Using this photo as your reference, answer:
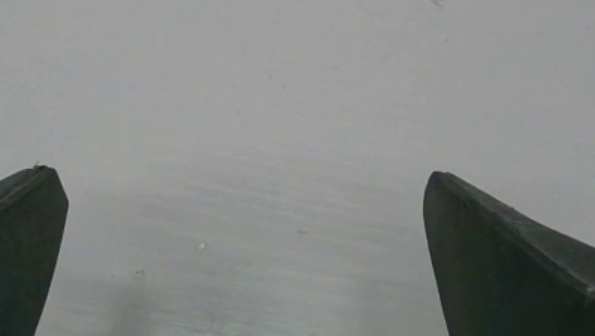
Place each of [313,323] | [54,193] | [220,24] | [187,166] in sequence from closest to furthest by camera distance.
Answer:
[54,193], [313,323], [187,166], [220,24]

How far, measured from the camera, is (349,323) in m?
0.198

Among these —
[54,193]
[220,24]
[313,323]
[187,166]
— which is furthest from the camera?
[220,24]

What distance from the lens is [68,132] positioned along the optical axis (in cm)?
22.2

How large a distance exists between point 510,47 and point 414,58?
0.122ft

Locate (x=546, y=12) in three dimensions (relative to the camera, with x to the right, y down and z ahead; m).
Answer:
(0.097, -0.061, 0.254)

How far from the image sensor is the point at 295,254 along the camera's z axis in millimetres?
207

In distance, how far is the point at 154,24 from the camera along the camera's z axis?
245mm

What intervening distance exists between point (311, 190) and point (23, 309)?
0.360 ft

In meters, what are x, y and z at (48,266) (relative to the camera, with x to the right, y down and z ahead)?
(-0.054, 0.021, 0.139)

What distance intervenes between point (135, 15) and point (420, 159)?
4.78 inches

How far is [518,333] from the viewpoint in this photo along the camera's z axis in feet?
0.317

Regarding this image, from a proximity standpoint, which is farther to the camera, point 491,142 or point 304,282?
point 491,142

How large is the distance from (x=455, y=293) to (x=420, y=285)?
0.254 feet

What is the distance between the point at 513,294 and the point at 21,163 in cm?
17.4

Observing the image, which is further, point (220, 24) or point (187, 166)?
point (220, 24)

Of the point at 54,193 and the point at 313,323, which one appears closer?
the point at 54,193

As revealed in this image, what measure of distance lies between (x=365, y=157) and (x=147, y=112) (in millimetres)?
78

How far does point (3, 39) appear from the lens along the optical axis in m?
0.239

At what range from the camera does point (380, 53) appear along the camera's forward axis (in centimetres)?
24.2

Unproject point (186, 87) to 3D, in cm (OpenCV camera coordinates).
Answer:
(-4.1, -3.0, 23.3)

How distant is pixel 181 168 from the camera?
0.717ft

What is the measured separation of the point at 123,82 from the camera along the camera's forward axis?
0.233 metres
